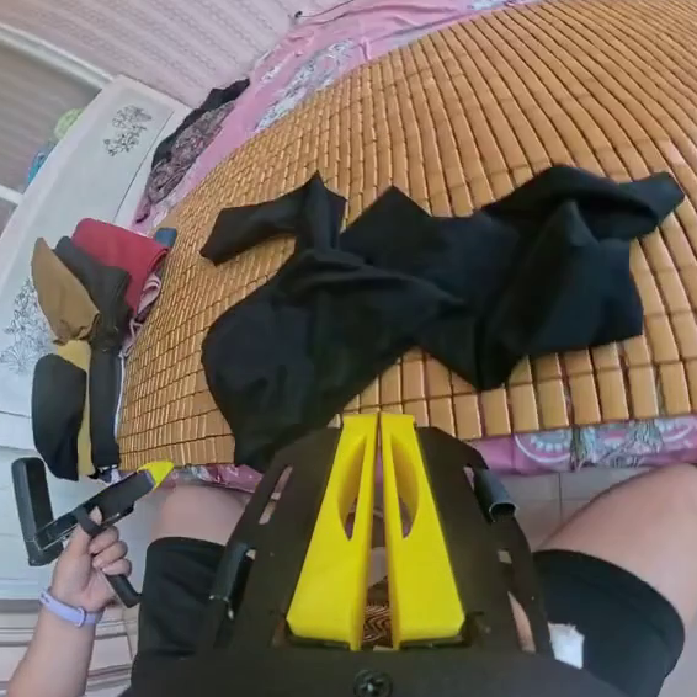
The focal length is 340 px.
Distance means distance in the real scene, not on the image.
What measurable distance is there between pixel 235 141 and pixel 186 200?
219 mm

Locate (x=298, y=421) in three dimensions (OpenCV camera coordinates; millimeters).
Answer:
(-52, 73, 343)

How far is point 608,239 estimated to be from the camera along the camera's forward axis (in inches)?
8.90

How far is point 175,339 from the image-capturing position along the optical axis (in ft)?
2.088

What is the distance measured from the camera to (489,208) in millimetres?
310

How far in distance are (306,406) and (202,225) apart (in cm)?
61.4

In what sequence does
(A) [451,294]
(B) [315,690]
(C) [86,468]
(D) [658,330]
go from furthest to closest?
(C) [86,468] > (A) [451,294] > (D) [658,330] > (B) [315,690]

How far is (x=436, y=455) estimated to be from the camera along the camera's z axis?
0.299 ft

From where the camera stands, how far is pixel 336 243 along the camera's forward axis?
40.4cm

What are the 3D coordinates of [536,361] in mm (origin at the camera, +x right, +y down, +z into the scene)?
(144, 6, 243)

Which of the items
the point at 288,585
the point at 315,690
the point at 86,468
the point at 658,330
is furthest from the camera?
the point at 86,468

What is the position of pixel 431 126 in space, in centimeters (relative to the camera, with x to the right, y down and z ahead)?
(10.5, -30.8, 42.0)

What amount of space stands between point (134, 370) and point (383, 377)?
0.693 metres

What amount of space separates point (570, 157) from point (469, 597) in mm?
393

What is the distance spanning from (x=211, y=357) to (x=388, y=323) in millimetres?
258

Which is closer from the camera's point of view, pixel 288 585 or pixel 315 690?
pixel 315 690

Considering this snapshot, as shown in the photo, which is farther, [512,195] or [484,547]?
[512,195]

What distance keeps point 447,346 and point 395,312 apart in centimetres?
5.6

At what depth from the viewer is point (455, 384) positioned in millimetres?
275

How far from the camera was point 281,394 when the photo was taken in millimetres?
357

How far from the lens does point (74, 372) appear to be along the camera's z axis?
25.50 inches

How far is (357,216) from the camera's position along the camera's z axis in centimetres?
43.5

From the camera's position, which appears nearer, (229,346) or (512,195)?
(512,195)
